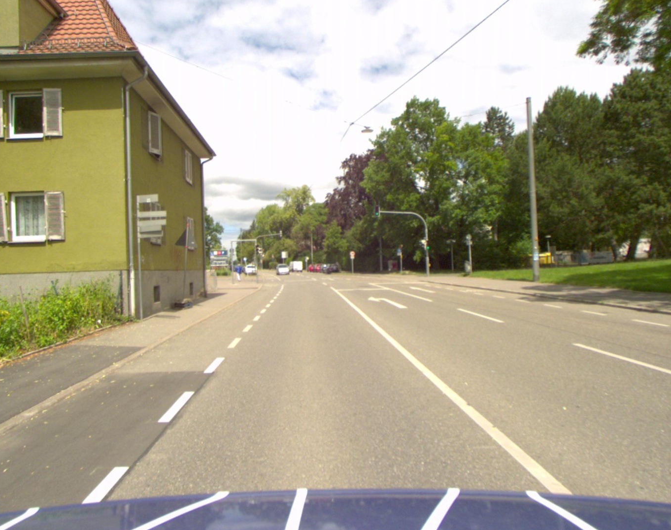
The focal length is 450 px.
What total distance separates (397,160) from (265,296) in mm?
29026

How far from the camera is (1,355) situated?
22.9 feet

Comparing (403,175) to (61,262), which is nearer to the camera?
(61,262)

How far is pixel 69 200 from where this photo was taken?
444 inches

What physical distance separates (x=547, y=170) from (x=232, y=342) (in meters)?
38.0

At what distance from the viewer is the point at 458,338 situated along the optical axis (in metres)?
9.40

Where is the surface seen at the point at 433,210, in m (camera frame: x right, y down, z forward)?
(11.12, -6.41, 53.39)

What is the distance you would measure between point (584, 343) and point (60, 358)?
9772 mm

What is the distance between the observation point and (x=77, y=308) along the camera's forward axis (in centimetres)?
954

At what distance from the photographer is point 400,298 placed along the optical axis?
18959 mm

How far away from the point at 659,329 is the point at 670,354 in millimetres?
3176

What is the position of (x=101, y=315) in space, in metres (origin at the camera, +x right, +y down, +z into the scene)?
(-5.69, 1.23, 10.42)

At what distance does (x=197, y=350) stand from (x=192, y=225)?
1057 centimetres

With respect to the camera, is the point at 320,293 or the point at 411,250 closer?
the point at 320,293

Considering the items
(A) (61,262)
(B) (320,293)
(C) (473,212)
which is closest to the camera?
(A) (61,262)

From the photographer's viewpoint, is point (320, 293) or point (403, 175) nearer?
point (320, 293)

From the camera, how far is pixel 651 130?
35.9 metres

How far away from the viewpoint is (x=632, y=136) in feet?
138

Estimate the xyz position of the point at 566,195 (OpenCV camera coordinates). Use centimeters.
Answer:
(1869, -566, 3826)

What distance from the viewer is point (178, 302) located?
15145 millimetres

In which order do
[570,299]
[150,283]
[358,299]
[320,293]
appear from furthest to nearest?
[320,293] → [358,299] → [570,299] → [150,283]

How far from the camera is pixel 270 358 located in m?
7.81

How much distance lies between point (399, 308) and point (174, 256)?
320 inches
